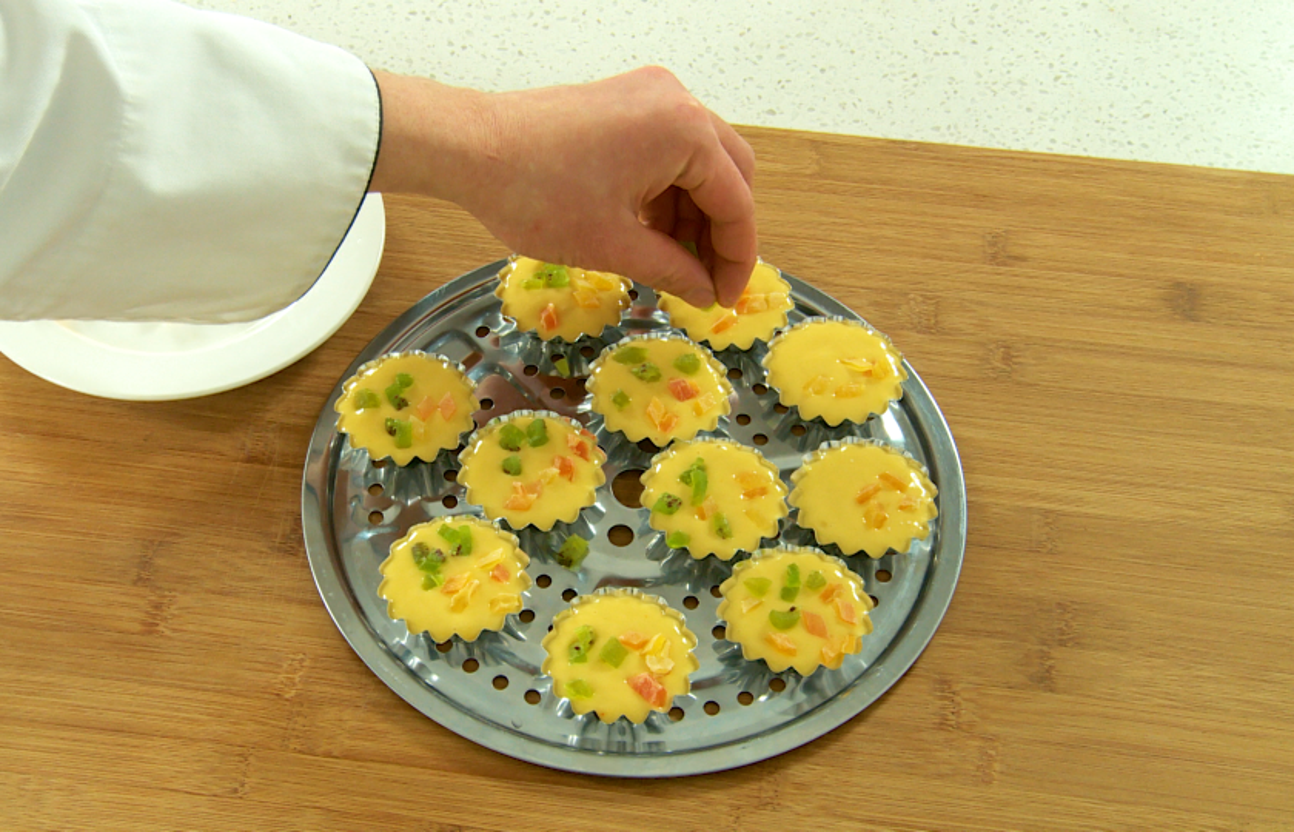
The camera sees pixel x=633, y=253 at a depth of 620 millimeters.
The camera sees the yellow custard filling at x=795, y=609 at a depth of 612 millimeters.
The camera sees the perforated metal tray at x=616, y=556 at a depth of 648 millimeters.
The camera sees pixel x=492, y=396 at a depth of 694 millimeters.
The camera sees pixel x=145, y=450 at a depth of 667 millimeters.
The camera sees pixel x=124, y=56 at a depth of 512 millimeters.
